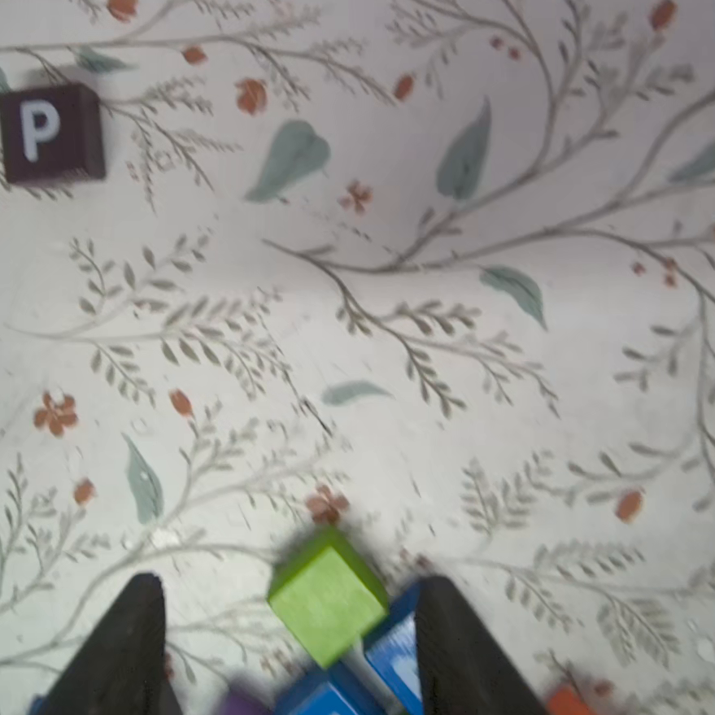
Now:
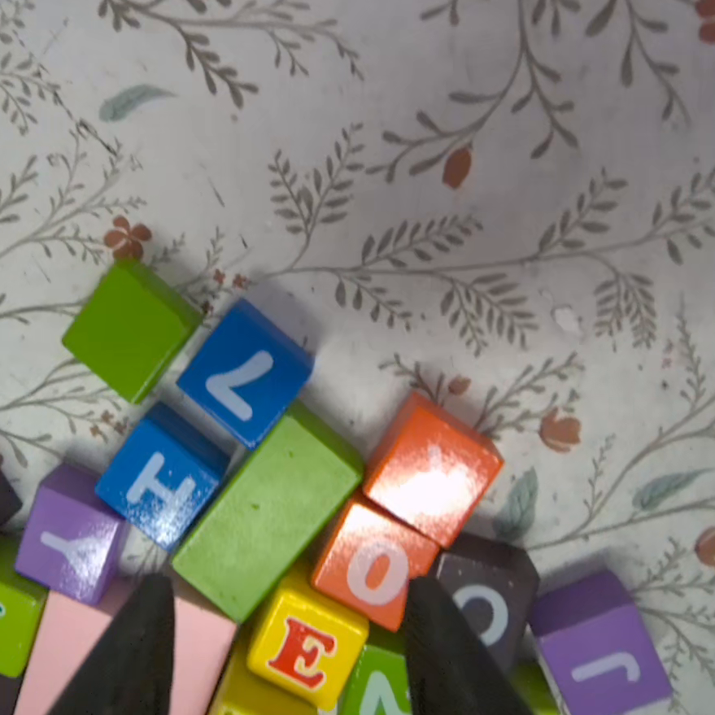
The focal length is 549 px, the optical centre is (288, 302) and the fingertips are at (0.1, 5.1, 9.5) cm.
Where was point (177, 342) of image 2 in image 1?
[371, 618]
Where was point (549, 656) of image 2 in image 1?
out of view
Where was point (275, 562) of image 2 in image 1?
out of view
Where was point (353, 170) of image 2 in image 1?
[538, 489]
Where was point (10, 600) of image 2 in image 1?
out of view
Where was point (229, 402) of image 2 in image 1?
[409, 681]
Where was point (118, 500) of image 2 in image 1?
out of view
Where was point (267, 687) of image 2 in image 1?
out of view
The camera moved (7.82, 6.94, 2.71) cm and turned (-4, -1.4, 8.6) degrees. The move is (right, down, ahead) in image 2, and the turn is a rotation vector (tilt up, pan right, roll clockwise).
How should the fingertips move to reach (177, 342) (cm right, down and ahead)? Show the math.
In image 1: (371, 618)
Lens distortion: small
With the camera's turn undone = (371, 618) rotated by (4, 1.4, -8.6) degrees = (424, 554)
Parallax in x = 424 - 177 = 247 px
Pixels from centre = 424 - 288 = 136 px
Depth = (focal length · move right - pixels from centre · move ahead) / parallax = (549 · 7.82 - 136 · 2.71) / 247 = (4293.18 - 368.56) / 247 = 3924.62 / 247 = 15.9 cm
Right of the camera = (x - centre x) · depth / focal length = (177 - 288) · 15.9 / 549 = -3.2 cm
Down from the camera = (y - centre y) · depth / focal length = (342 - 302) · 15.9 / 549 = 1.2 cm
Offset = (right, down, depth) - fingertips = (-3.2, 1.2, 15.9) - (0.1, 5.1, 9.5) = (-3.3, -3.9, 6.4) cm
Between the fingers? no
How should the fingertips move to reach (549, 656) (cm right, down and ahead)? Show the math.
In image 1: out of view, so can't triangulate
Estimated depth ≈ 16.0 cm
Right of the camera ≈ 7.6 cm
Down from the camera ≈ 9.6 cm
Offset = (right, down, depth) - fingertips = (7.6, 9.6, 16.0) - (0.1, 5.1, 9.5) = (7.5, 4.5, 6.5) cm
Between the fingers? no
